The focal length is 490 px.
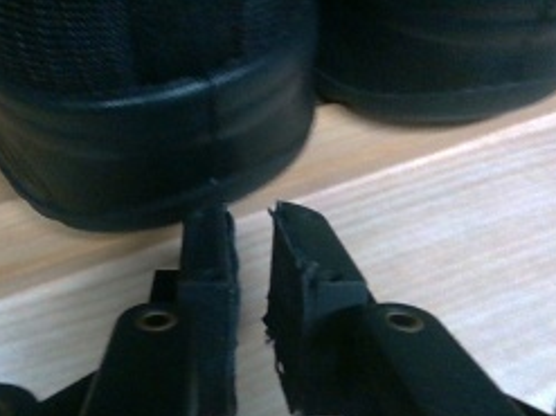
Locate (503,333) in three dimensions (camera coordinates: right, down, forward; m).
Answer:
(0.056, 0.032, 0.131)

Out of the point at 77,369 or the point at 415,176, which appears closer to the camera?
the point at 77,369

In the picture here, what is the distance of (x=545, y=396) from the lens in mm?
125

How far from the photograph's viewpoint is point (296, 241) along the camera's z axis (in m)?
0.087

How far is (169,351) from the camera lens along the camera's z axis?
0.201 ft

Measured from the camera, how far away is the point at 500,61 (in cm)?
12.3

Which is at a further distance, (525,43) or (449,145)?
(449,145)

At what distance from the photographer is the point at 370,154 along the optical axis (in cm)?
14.2

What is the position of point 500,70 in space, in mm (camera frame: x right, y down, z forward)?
(52, -32, 126)

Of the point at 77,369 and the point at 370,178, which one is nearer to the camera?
the point at 77,369

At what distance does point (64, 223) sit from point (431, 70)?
0.311ft

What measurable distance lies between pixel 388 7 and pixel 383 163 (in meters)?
0.046

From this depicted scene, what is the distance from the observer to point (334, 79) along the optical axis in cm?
13.7

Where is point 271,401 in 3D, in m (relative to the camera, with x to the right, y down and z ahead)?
(-0.002, 0.045, 0.113)

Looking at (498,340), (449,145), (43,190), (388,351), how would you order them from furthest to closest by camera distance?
(449,145)
(498,340)
(43,190)
(388,351)

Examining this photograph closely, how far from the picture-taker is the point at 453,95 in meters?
0.131

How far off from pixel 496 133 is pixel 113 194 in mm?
119

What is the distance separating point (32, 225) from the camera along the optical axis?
113mm

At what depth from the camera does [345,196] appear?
14.2 cm

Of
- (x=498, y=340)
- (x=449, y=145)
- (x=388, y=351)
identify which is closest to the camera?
(x=388, y=351)

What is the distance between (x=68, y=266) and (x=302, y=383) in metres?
0.067

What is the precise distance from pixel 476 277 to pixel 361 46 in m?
0.067
